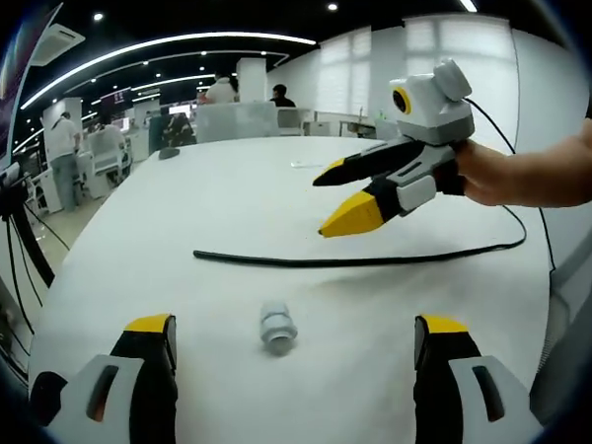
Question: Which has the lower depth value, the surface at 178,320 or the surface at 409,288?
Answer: The nearer to the camera, of the surface at 178,320 and the surface at 409,288, is the surface at 178,320.

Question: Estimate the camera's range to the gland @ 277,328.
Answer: In camera coordinates, the gland @ 277,328 has a depth of 11.6 cm.

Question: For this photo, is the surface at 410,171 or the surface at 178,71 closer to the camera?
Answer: Measured from the camera, the closer of the surface at 410,171 and the surface at 178,71 is the surface at 410,171.

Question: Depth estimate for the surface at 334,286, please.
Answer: Along the camera's viewing axis, the surface at 334,286 is 18.0 cm out.

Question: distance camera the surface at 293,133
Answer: The distance between the camera and the surface at 293,133 comes out to 291.2 cm.

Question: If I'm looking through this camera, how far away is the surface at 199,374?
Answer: In camera coordinates, the surface at 199,374 has a depth of 9.9 cm.

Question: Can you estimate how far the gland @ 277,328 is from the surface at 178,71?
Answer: The real-world distance between the surface at 178,71 and the gland @ 277,328 is approximately 699.6 cm.

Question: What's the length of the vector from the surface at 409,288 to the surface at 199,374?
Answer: The real-world distance between the surface at 409,288 and the surface at 199,374 is approximately 19.3 cm.

